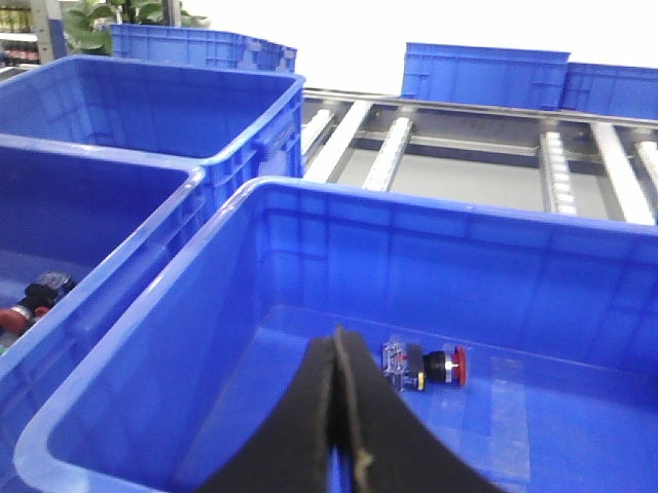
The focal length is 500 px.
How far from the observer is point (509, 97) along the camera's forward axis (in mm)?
1404

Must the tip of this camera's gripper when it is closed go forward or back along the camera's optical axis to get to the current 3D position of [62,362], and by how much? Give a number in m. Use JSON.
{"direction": "forward", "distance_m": 0.230}

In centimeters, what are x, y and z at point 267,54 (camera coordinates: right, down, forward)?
(-19.7, -60.9, 172.3)

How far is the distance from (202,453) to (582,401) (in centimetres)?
34.5

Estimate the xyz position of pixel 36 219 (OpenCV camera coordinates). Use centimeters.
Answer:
(-35.0, -1.9, 61.8)

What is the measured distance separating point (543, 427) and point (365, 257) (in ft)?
0.722

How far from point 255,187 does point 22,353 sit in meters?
0.242

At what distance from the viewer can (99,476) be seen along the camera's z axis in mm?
247

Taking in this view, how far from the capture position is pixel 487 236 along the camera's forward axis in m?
0.457

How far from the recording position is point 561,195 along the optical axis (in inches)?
32.19

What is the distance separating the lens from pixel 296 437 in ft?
0.243

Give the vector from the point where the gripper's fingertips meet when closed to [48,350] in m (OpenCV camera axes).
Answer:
(-0.183, 0.044, 0.215)

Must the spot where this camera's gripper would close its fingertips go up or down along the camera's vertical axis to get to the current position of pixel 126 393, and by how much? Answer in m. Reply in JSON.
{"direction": "down", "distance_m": 0.071}

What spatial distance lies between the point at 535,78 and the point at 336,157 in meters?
0.775

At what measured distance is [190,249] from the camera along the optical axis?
402mm

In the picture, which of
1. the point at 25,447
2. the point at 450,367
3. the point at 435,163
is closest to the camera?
the point at 25,447

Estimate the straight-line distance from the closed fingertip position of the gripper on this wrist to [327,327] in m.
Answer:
0.441

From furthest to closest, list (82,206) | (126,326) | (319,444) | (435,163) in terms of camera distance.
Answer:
1. (435,163)
2. (82,206)
3. (126,326)
4. (319,444)

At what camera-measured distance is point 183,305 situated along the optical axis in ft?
1.266

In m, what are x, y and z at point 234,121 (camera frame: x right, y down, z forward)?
(-0.150, -0.187, 0.838)

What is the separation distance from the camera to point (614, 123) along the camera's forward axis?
3.338ft

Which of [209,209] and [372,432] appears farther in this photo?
[209,209]

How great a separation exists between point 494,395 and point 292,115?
1.503 feet

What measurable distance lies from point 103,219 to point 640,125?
992mm

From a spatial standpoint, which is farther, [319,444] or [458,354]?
[458,354]

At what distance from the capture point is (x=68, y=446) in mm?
281

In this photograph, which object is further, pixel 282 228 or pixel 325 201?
pixel 282 228
